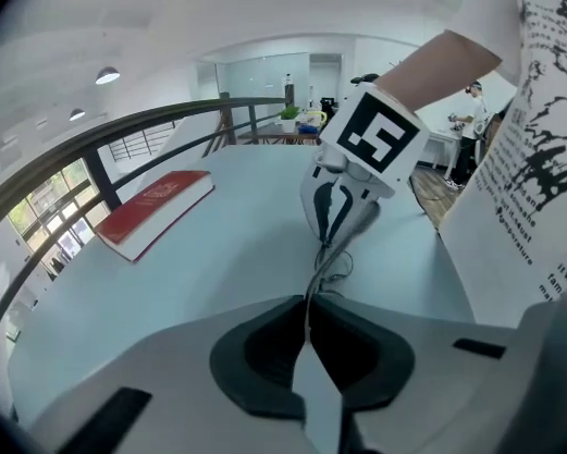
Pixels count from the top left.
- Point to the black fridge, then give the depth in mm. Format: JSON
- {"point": null, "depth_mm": null}
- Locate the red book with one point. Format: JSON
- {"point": [155, 212]}
